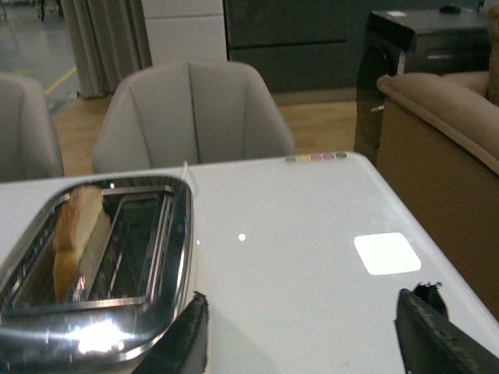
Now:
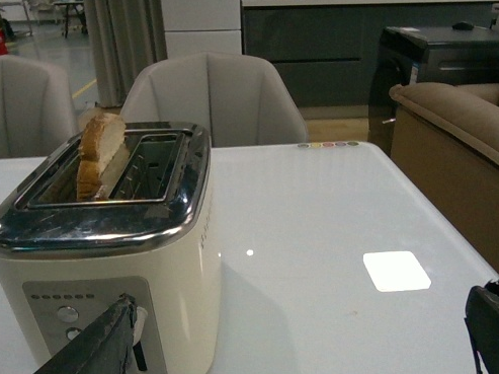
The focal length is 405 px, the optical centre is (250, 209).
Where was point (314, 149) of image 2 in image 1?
[302, 164]
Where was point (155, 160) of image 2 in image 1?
[137, 220]
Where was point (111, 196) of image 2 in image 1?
[92, 288]
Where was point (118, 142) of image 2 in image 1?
[97, 214]
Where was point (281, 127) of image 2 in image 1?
[268, 136]
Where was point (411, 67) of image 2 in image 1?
[398, 56]
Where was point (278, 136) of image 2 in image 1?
[265, 146]
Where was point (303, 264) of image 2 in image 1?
[293, 304]
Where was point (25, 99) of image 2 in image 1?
[1, 116]
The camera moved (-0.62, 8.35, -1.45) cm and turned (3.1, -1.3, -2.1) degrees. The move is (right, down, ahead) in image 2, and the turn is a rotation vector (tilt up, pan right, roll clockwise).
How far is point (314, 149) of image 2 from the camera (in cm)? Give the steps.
Same point in image 1: (302, 164)
Lens distortion: small
With the camera's turn undone = (302, 164) rotated by (-3.1, 1.3, 2.1) degrees = (312, 188)
Disparity in y = 188 - 149 = 39 px
Pixels from centre = 188 - 209 = -21 px
Depth = (focal length * move down - pixels from centre * move ahead) / disparity = (405 * 8.35 - (-21) * (-1.45)) / 39 = (3381.75 - 30.45) / 39 = 3351.3 / 39 = 85.9 cm
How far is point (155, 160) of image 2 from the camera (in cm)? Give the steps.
Same point in image 1: (137, 220)
Lens distortion: small
With the camera's turn undone = (137, 220) rotated by (-3.1, 1.3, 2.1) degrees = (146, 238)
Disparity in y = 238 - 160 = 78 px
Pixels from centre = 238 - 209 = 29 px
Depth = (focal length * move down - pixels from centre * move ahead) / disparity = (405 * 8.35 - 29 * (-1.45)) / 78 = (3381.75 - (-42.05)) / 78 = 3423.8 / 78 = 43.9 cm
